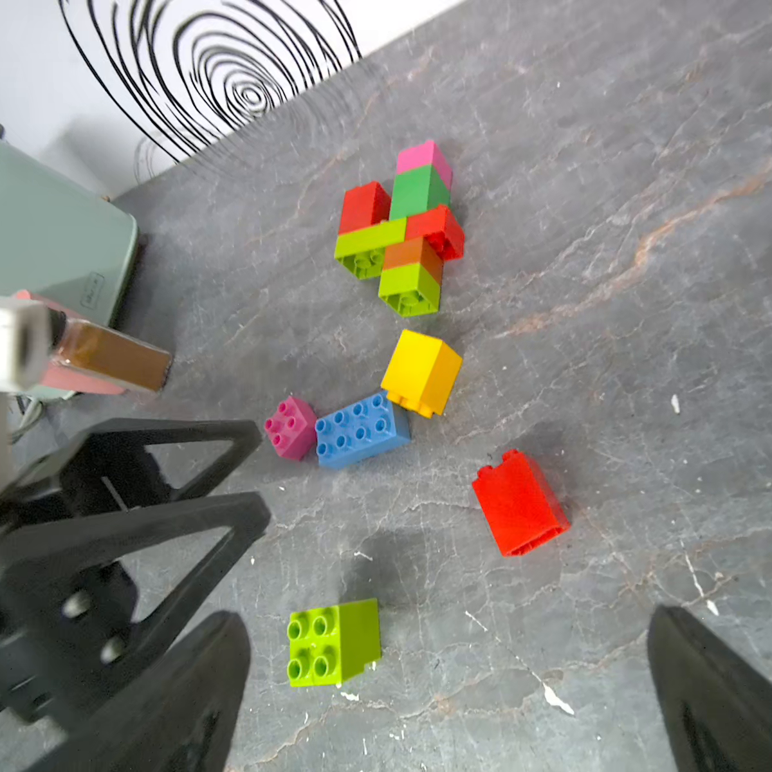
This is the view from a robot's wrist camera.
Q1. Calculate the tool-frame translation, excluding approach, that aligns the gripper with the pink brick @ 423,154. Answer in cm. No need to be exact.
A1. 2 centimetres left; 9 centimetres up

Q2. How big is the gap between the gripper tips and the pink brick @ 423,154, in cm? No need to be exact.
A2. about 31 centimetres

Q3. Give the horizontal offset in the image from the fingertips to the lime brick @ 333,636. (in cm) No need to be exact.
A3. 6 centimetres left

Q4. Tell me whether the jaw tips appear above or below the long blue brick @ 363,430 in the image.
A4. below

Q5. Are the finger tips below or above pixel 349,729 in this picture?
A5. above

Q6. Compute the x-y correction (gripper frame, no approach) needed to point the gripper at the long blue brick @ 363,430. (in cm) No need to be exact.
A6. 6 centimetres left; 7 centimetres down

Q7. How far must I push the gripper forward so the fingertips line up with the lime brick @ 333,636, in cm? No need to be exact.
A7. about 7 centimetres

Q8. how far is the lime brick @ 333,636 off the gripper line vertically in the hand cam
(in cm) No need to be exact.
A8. 11 centimetres down

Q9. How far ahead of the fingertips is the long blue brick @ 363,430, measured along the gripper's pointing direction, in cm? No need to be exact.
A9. about 18 centimetres

